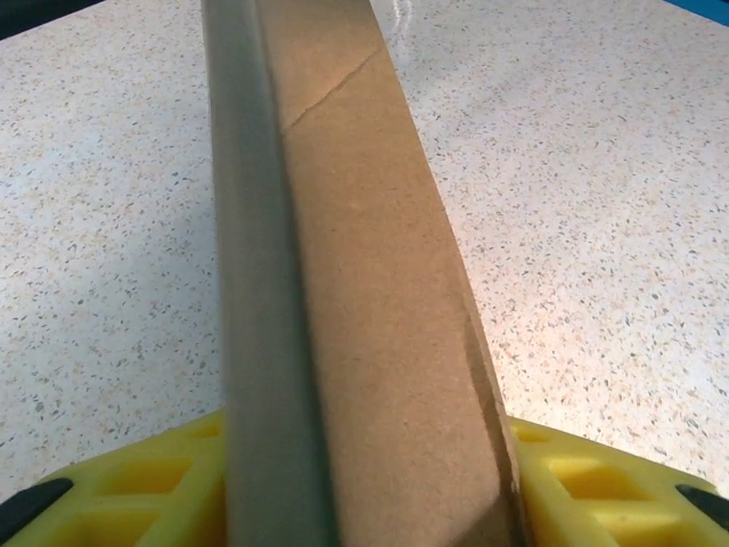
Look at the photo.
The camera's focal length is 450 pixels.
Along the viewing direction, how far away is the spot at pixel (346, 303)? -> 7.2 cm
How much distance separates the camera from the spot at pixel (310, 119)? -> 8.7 cm
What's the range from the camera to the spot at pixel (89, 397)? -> 23.6 cm
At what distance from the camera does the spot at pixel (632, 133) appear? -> 35.1 cm
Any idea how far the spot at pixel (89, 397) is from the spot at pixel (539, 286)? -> 26.7 cm
